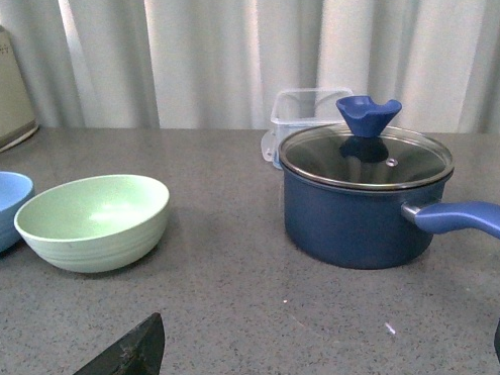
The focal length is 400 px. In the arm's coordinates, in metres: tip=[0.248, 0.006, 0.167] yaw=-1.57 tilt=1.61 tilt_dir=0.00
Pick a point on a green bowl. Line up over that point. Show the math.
Green bowl: pixel (93, 219)
Spot straight below the gripper: below the picture
Gap right in the picture ≈ -0.225 m
Gap up in the picture ≈ 0.315 m
Picture right, in the arm's axes = (cos(yaw), sin(yaw)) = (cos(-1.57), sin(-1.57)) = (0.001, -1.000)
Picture up, in the arm's axes = (-sin(yaw), cos(yaw)) = (1.000, 0.001)
Move = gap right × picture right + gap up × picture up = -0.225 × (0.001, -1.000) + 0.315 × (1.000, 0.001) = (0.315, 0.225) m
Target = tip + move = (0.248, 0.006) + (0.315, 0.225) = (0.563, 0.231) m
Length of the move = √(0.315² + 0.225²) = 0.387 m
Lined up to begin with (within 0.02 m)? 0.387 ≥ 0.02, so no
